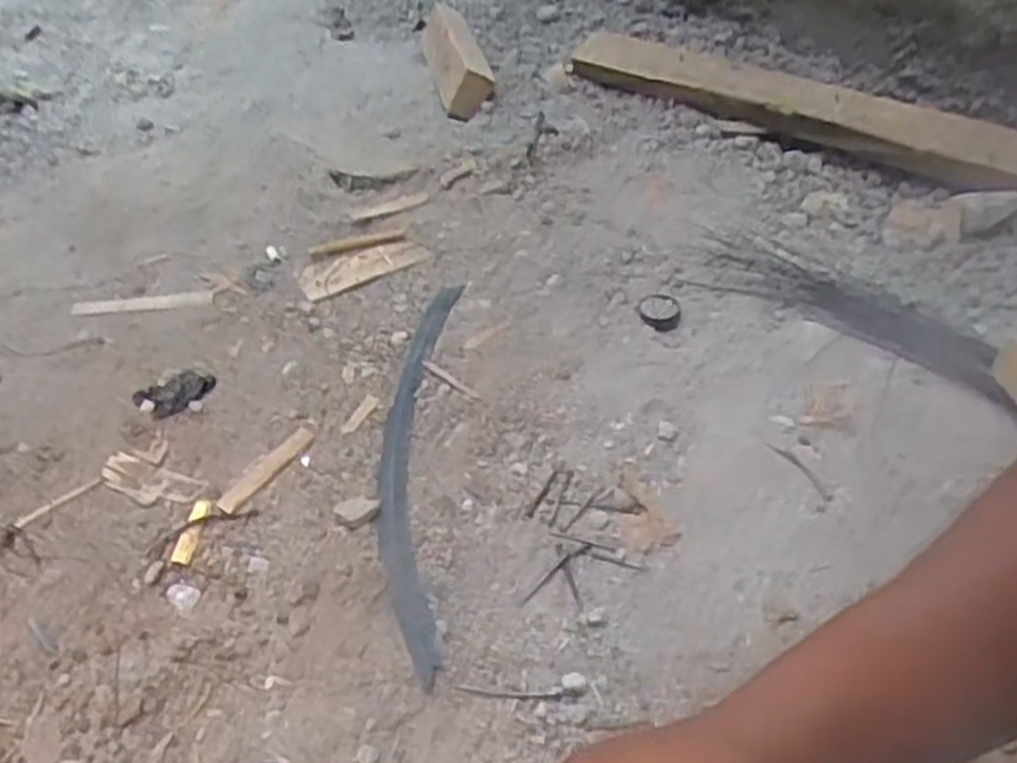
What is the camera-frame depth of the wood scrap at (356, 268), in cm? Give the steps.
Edge pixels: (300, 289), (425, 247)
Actual size across the view ~ 13.1 cm
Size in the image = sqrt((425 - 300)**2 + (289 - 247)**2) = 132 px
Focal length ~ 890 px
Depth = focal length * actual size / size in the image = 890 * 13.1 / 132 = 88.3 cm
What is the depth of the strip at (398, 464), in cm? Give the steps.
Edge pixels: (445, 287), (423, 688)
Actual size across the view ~ 31.7 cm
Size in the image = sqrt((445 - 423)**2 + (688 - 287)**2) = 402 px
Depth = focal length * actual size / size in the image = 890 * 31.7 / 402 = 70.2 cm
